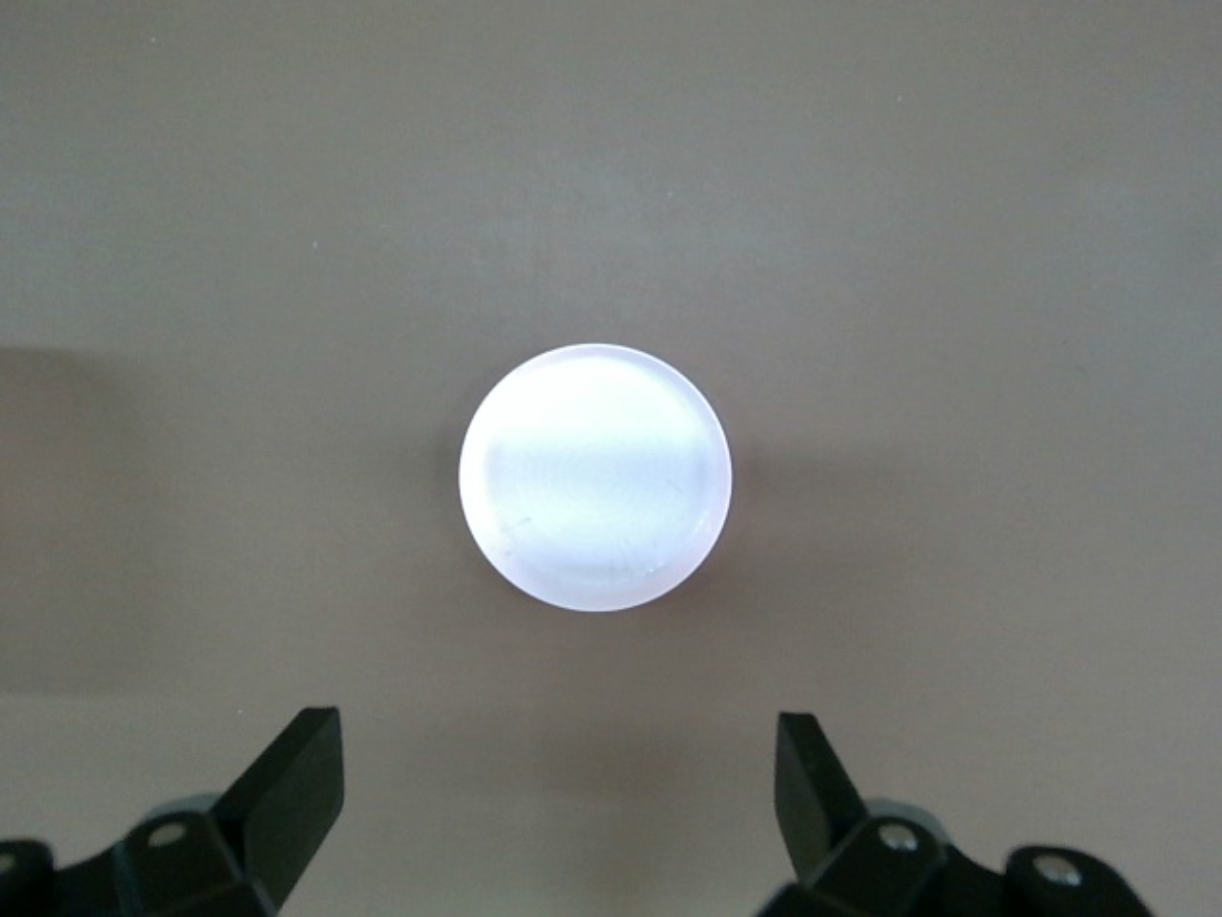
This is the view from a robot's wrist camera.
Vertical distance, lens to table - 514 millimeters
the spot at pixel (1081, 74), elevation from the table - 0 millimeters
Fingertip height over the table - 363 millimeters
